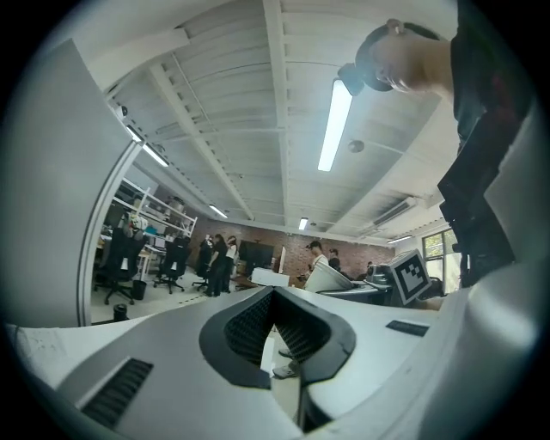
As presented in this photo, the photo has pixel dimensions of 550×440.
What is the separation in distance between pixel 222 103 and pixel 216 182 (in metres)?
2.349

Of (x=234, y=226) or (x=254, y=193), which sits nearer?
(x=254, y=193)

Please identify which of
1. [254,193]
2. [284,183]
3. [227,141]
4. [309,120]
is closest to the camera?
[309,120]

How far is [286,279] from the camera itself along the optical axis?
6.968 ft

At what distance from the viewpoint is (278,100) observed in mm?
1128

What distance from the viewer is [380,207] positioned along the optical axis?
295.9 cm

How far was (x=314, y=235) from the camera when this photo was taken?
5.264m

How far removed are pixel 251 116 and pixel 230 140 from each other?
64.7cm

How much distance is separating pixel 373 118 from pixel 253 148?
1876mm

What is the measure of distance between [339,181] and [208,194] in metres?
4.134

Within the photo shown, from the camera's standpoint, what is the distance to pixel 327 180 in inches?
100.76

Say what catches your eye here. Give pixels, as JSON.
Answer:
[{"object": "cup", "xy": [330, 278]}]

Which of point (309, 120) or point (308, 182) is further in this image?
point (308, 182)

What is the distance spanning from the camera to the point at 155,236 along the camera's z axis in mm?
2549

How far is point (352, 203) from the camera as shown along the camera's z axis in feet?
9.687

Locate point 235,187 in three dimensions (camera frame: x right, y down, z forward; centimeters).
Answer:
(-108.4, -89.9, 358.2)

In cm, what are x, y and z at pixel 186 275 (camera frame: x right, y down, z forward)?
(-293.1, 189.5, 372.8)

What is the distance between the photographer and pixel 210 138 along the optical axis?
201.0 centimetres
